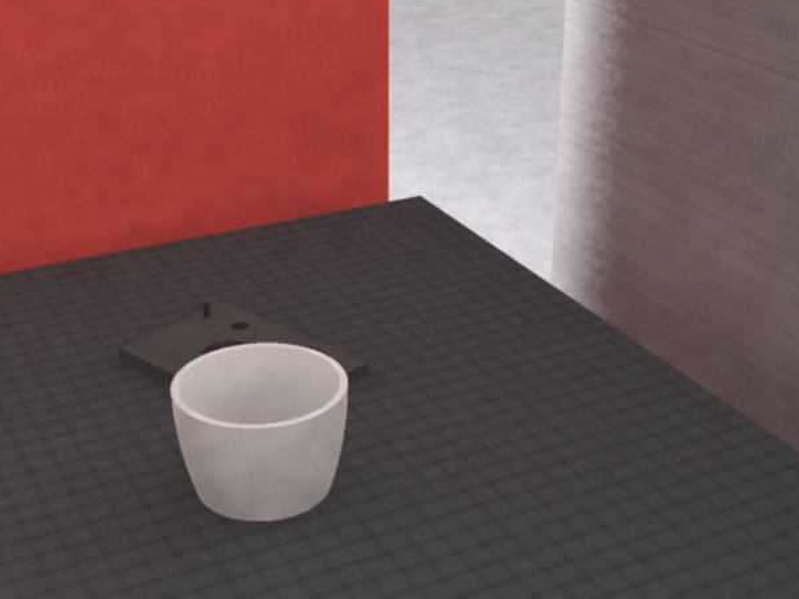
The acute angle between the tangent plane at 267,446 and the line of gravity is 4°.
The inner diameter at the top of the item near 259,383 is 10 cm.
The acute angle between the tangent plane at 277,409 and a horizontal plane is 79°.
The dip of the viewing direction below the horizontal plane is 25°.
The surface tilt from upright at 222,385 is 6°.
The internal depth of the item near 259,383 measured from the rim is 7 cm.
